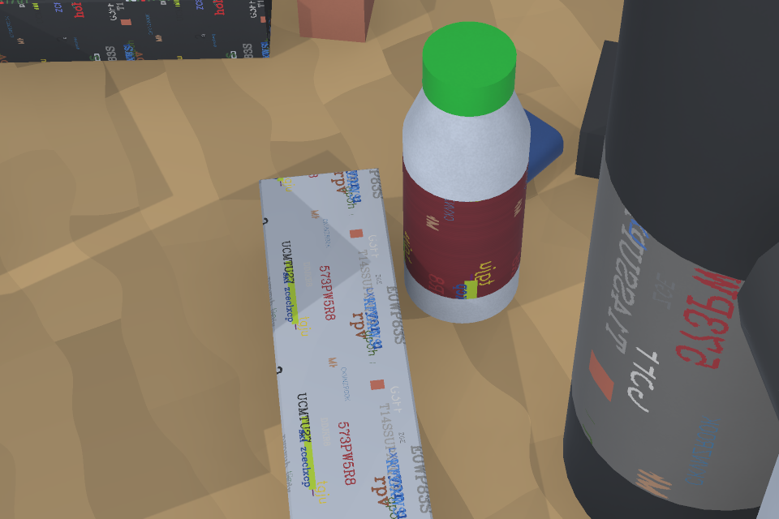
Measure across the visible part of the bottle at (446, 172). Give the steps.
Physical span ≈ 4.2 cm
Opposite edges: (402, 172), (527, 172)
Span in pixels = 527 − 402 = 125 px
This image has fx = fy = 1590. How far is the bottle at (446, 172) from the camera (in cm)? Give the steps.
Distance = focal length × physical span / span in pixels = 1590 × 4.2 / 125 = 53.4 cm
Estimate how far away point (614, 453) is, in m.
0.493
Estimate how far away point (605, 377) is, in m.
0.473
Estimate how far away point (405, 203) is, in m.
0.555
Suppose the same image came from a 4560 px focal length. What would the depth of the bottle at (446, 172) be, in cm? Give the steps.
Distance = focal length × physical span / span in pixels = 4560 × 4.2 / 125 = 153.2 cm
